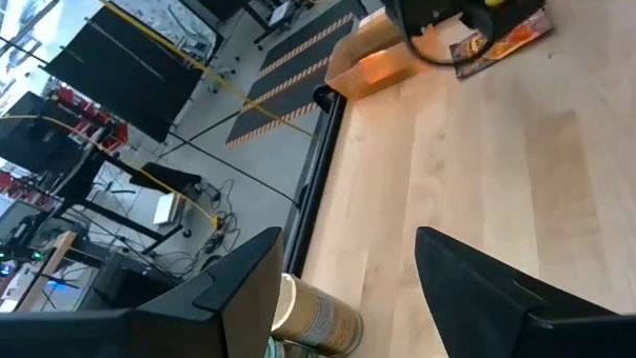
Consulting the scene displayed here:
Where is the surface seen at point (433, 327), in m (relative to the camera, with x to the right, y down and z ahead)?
(0.113, 0.146, 0.328)

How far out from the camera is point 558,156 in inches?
13.21

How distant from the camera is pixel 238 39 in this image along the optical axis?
5554 mm

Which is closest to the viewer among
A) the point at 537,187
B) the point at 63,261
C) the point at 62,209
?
the point at 537,187

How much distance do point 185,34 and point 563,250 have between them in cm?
584.4

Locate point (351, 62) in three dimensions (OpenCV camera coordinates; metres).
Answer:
(0.067, -0.233, 0.686)

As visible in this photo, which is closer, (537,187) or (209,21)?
(537,187)

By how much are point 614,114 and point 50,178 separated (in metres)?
3.144

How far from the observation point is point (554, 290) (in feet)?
0.208

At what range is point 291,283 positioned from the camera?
33.6 cm

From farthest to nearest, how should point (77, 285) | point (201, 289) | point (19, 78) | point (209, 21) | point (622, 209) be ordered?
1. point (209, 21)
2. point (19, 78)
3. point (77, 285)
4. point (622, 209)
5. point (201, 289)

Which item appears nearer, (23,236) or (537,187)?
(537,187)

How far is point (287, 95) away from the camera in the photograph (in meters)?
3.104

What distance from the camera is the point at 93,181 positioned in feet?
8.720

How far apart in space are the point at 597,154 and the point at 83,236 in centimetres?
289.5

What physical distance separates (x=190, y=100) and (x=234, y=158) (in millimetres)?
2958

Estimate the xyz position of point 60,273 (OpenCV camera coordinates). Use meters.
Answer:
(-1.680, 0.616, 2.209)

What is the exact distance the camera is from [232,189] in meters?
2.843

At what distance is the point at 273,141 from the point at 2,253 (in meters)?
1.911

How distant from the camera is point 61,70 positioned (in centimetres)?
426.5

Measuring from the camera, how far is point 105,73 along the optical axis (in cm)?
461.1

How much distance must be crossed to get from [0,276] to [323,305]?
2.662 metres
